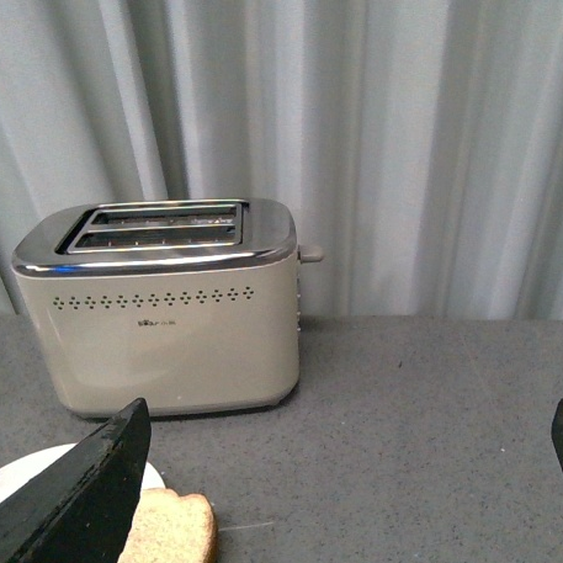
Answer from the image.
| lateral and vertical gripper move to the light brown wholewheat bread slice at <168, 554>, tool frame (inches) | left 4.0, then down 9.9 |
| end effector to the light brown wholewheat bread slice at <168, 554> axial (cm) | 12.9 |
